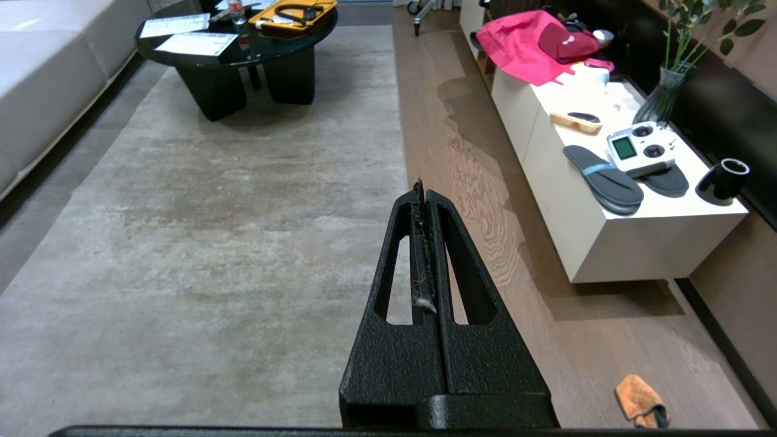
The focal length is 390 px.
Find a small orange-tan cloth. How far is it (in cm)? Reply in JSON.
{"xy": [643, 408], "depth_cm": 102.3}
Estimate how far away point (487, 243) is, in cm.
144.2
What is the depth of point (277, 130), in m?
1.926
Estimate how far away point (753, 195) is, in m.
1.046
